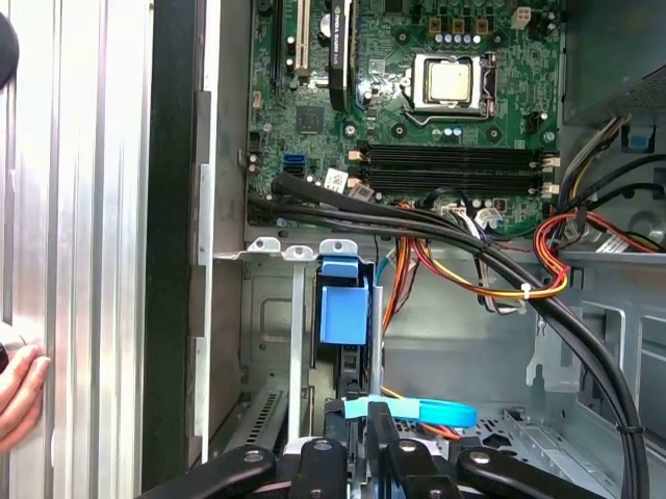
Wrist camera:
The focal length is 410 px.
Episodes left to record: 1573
Who's farther from the camera here, the spot at pixel (x=454, y=381) or the spot at pixel (x=190, y=348)? Return JSON. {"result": "spot at pixel (x=454, y=381)"}
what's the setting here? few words inside an open metal computer case
From the camera's point of view, which is nearer: the spot at pixel (x=270, y=467) or the spot seen at (x=343, y=313)? Return JSON. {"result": "spot at pixel (x=270, y=467)"}
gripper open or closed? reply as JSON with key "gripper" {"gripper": "closed"}
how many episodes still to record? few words 1573 episodes left
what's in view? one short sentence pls A green motherboard with a CPU and memory slots, black and coloured cables, a blue plastic part, a bright blue strip at the gripper, and part of a hand on the left.
